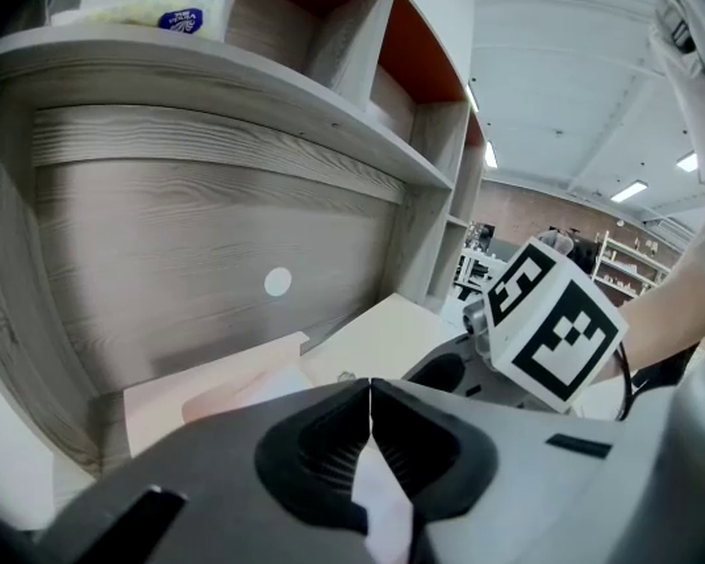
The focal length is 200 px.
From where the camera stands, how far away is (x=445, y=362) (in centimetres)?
16.3

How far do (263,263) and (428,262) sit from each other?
0.355 metres

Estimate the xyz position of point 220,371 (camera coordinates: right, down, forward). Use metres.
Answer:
(-0.150, 0.099, 0.193)

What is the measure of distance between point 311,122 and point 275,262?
20.3 centimetres

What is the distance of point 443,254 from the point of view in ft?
2.174

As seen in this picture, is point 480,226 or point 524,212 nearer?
point 480,226

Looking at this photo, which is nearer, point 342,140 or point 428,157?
point 342,140

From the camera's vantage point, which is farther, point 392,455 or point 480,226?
point 480,226

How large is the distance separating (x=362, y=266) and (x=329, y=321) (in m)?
0.152

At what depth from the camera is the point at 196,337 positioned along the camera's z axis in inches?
9.66

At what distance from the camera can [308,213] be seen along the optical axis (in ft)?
1.040

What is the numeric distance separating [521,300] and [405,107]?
51.4cm

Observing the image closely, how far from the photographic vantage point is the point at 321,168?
0.283 meters

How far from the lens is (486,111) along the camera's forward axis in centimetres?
205.5

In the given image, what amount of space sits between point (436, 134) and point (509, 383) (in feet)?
1.685

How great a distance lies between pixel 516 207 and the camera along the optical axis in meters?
3.839

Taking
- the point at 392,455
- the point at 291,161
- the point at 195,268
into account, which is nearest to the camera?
the point at 392,455

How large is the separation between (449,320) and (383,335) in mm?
323

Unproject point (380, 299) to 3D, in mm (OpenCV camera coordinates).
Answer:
(81, 49, 564)

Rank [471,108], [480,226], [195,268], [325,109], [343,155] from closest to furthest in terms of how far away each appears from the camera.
[325,109], [195,268], [343,155], [471,108], [480,226]

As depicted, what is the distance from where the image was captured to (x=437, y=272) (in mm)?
691

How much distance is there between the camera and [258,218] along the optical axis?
0.856 feet

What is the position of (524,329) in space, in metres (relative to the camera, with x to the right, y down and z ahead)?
(0.078, 0.022, 0.070)
